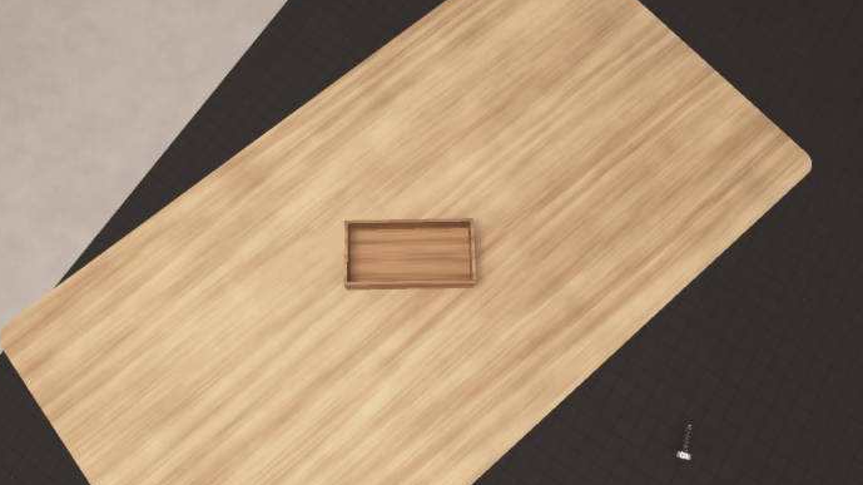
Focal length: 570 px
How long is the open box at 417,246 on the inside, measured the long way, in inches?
4.0

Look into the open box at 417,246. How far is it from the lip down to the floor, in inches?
0.8

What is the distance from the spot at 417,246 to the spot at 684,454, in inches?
10.3

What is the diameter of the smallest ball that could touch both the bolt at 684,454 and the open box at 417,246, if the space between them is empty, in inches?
7.7

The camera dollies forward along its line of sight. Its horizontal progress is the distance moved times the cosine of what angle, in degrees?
75

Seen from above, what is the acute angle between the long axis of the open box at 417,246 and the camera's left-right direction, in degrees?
1

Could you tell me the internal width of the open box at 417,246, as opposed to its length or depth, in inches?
1.9

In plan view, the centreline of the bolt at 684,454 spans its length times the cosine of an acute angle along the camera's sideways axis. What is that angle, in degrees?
73

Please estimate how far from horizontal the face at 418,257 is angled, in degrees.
0

